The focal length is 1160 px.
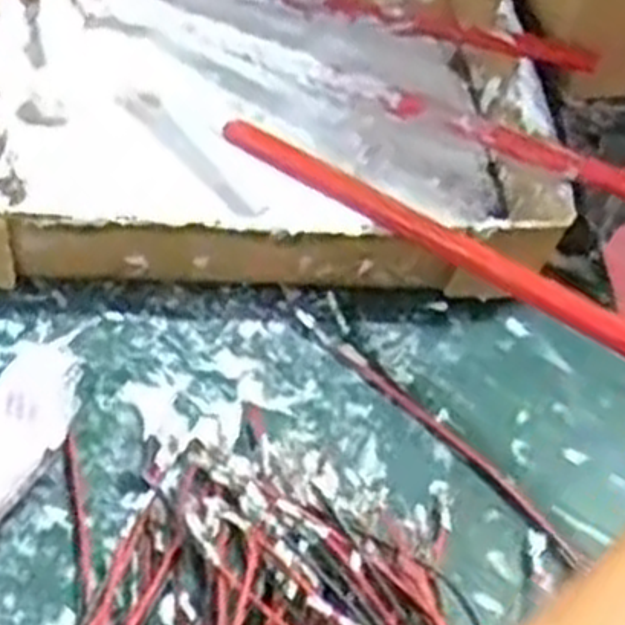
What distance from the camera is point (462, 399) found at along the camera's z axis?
40.4 cm

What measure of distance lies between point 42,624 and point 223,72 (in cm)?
25.5

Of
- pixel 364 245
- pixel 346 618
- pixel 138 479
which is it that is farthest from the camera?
pixel 364 245

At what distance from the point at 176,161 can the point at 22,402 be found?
5.44 inches

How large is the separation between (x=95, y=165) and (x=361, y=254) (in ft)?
0.39

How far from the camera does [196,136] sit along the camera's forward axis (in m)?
0.47

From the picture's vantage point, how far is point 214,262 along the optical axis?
0.41 metres

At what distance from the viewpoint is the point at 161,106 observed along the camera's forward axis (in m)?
0.47

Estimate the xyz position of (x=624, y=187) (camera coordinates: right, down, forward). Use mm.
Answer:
(112, -46, 425)

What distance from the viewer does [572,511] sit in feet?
1.24

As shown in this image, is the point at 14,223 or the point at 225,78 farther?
the point at 225,78

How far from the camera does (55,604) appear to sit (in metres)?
0.34

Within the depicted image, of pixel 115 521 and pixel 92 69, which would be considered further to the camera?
pixel 92 69

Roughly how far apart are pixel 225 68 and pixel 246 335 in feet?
0.47

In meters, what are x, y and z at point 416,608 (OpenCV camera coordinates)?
(0.028, 0.082, 0.336)

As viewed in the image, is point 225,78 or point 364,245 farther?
point 225,78

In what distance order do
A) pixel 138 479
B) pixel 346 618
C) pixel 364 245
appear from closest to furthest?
pixel 346 618, pixel 138 479, pixel 364 245

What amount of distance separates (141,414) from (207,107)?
155 millimetres

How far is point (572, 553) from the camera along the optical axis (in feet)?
1.20

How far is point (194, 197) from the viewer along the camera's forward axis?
1.477ft

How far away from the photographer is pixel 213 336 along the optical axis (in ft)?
1.34

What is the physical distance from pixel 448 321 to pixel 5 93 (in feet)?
0.68

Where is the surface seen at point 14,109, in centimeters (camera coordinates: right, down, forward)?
(-12.3, -8.4, 46.6)
